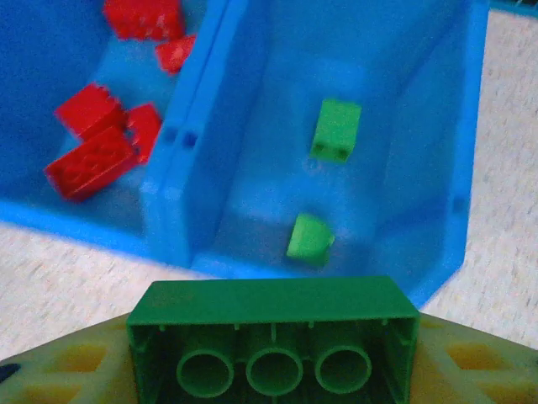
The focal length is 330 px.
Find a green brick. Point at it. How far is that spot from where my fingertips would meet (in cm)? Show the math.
Where the fingertips would meet: pixel (275, 327), depth ≈ 9.3 cm
Green brick: pixel (334, 138), depth ≈ 25.5 cm
Ahead = object depth − fingertip depth = 25.5 − 9.3 = 16.2 cm
Right of the fingertips ≈ 4.9 cm
Down from the fingertips ≈ -8.6 cm
Total distance = √(ahead² + right² + down²) = √(16.2² + 4.9² + (-8.6)²) = 19.0 cm
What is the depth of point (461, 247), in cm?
15.7
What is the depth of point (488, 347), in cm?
7.0
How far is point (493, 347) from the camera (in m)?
0.070
